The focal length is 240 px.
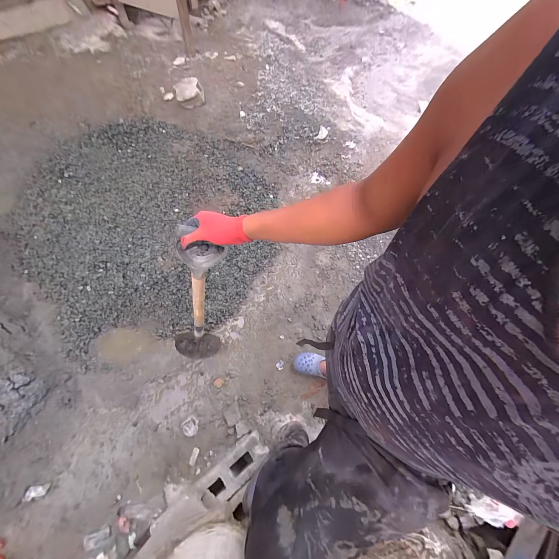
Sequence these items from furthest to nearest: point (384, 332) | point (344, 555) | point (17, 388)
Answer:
point (17, 388)
point (344, 555)
point (384, 332)

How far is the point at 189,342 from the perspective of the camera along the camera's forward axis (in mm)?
1252

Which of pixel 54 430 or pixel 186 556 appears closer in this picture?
pixel 186 556

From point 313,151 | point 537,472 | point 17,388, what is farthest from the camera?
point 313,151

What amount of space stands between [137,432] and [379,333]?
133.9 centimetres

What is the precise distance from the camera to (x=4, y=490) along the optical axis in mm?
991

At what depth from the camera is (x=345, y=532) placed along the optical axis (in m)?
0.391

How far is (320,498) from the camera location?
1.390ft

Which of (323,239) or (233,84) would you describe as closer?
(323,239)

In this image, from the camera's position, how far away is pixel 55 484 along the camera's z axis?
1.040 meters

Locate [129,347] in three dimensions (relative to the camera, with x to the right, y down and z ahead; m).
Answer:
(-0.820, 0.371, 1.325)

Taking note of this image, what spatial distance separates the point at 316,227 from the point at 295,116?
2.100 meters

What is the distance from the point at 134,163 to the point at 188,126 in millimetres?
572

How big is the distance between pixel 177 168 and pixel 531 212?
189.7 centimetres

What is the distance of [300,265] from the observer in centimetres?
161.4

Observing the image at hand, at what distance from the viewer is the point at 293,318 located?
4.777ft

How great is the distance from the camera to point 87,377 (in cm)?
121.1

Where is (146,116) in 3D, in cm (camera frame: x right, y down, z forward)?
(-102.3, -125.6, 186.5)

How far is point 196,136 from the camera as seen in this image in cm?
182.8

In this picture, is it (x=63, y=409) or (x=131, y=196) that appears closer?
(x=63, y=409)

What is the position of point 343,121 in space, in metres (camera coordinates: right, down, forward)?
(0.560, -1.391, 2.132)

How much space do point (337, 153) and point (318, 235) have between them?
6.199 ft

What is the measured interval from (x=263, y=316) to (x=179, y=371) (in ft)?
1.772
